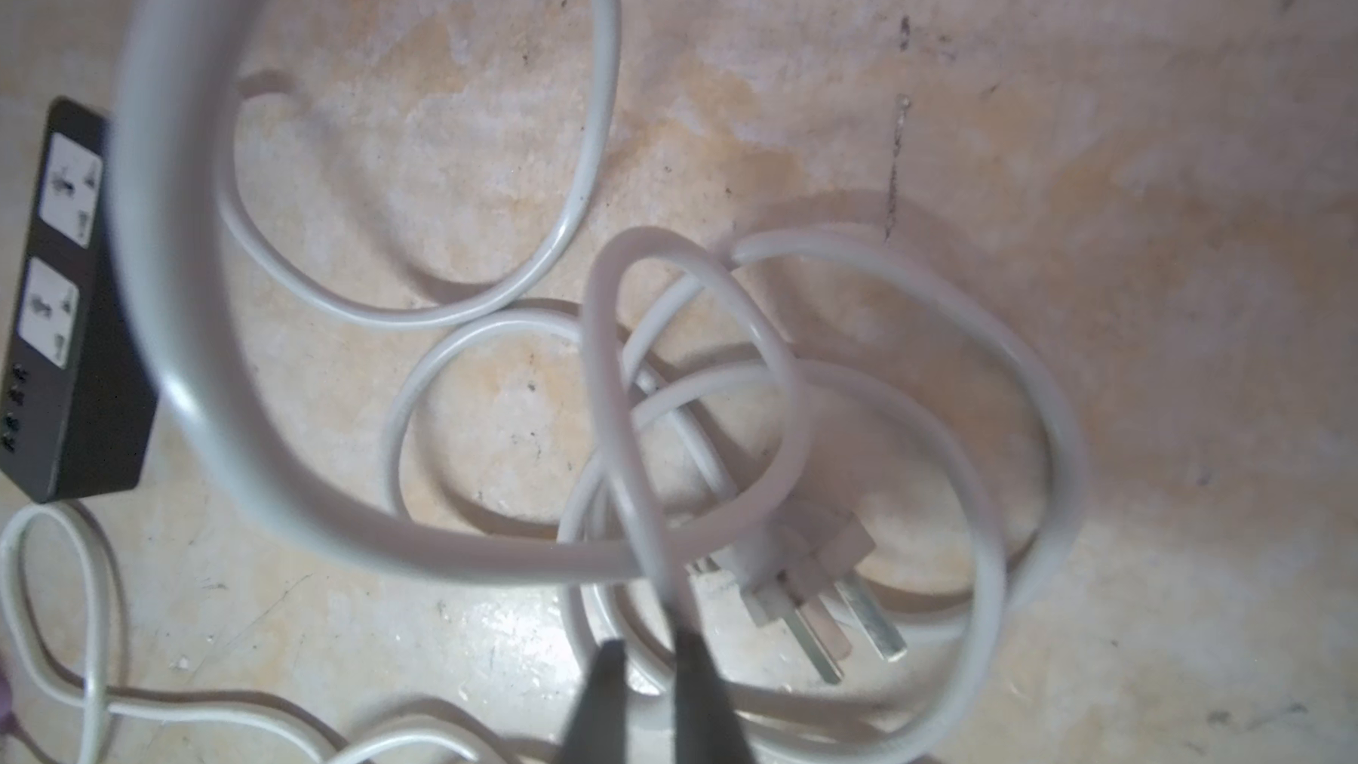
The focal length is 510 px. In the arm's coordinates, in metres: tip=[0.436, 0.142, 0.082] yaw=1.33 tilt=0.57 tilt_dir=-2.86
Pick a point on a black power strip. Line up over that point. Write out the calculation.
Black power strip: at (79, 398)
Spot straight below the gripper: (715, 572)
Error right in the image ≈ -0.270 m
Error up in the image ≈ 0.050 m
Image right, in the arm's axes = (cos(yaw), sin(yaw)) = (cos(1.33), sin(1.33)) = (0.238, 0.971)
Image up, in the arm's axes = (-sin(yaw), cos(yaw)) = (-0.971, 0.238)
Move = error right × image right + error up × image up = -0.270 × (0.238, 0.971) + 0.050 × (-0.971, 0.238) = (-0.113, -0.250) m
New position = tip + move = (0.436, 0.142) + (-0.113, -0.250) = (0.323, -0.108) m
Distance to move = √((-0.113)² + (-0.250)²) = 0.274 m
Lined up to begin with (within 0.02 m)? 0.274 ≥ 0.02, so no
